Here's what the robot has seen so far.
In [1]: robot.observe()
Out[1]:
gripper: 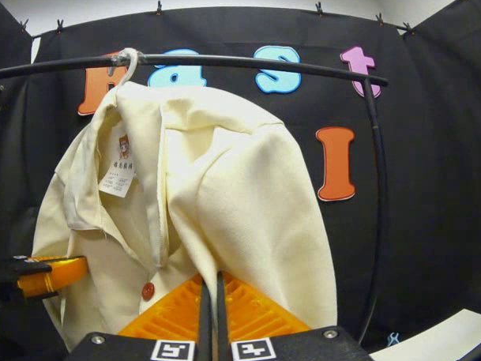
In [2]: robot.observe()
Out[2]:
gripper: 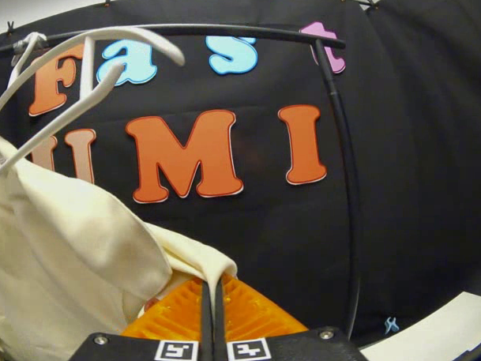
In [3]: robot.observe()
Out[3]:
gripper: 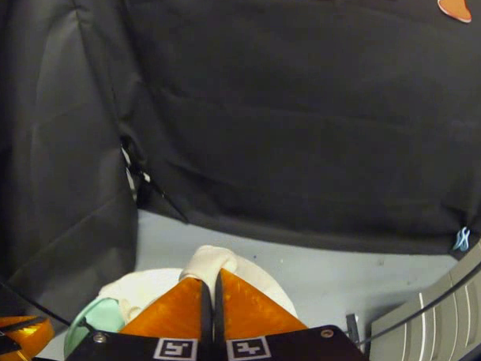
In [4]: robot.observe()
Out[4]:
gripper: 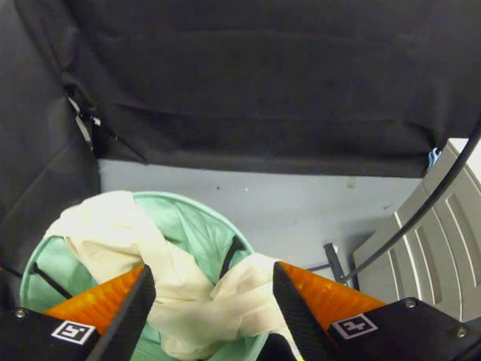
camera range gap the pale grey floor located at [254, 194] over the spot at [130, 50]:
36.4 cm
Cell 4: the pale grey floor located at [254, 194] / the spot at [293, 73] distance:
55.6 cm
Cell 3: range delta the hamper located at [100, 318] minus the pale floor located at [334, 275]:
-60.2 cm
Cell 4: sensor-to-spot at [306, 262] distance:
85.8 cm
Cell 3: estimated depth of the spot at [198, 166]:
98.1 cm
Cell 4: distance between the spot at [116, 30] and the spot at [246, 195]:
86.4 cm
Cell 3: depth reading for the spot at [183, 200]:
112.1 cm
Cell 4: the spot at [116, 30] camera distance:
60.3 cm
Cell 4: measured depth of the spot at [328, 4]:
51.3 cm
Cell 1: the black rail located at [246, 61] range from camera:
33.3 cm
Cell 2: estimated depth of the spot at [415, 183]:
92.7 cm
